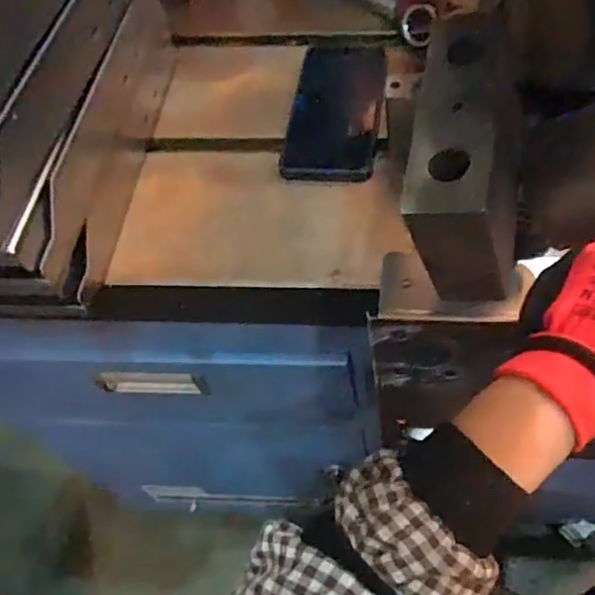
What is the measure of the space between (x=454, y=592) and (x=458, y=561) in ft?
0.074

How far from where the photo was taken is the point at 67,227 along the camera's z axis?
0.440 m

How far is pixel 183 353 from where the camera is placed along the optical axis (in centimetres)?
54.4

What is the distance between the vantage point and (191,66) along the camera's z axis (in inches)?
24.04

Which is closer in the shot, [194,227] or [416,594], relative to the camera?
[416,594]

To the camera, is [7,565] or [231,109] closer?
[231,109]

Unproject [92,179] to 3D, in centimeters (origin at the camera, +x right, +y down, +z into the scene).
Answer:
(-14.4, -8.3, 47.0)

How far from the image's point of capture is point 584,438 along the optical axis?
24.7cm

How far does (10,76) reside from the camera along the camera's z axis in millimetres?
400

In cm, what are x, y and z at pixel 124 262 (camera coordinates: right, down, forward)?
(-13.0, -2.4, 49.1)

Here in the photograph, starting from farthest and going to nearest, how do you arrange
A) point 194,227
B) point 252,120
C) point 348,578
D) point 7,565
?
point 7,565
point 252,120
point 194,227
point 348,578

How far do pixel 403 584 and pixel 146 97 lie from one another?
1.559 feet

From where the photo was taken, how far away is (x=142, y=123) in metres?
0.558

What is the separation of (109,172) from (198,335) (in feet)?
0.481

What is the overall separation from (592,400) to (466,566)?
92 mm

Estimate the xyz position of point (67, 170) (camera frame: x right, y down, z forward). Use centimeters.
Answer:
(-15.1, -8.4, 44.1)

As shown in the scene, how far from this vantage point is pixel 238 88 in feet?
1.939

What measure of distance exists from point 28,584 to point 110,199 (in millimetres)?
938

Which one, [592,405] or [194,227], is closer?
[592,405]

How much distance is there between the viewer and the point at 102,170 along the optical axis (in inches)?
19.15

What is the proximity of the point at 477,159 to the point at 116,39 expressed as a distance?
432 mm

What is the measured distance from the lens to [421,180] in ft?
0.511

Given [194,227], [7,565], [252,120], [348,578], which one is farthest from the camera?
[7,565]
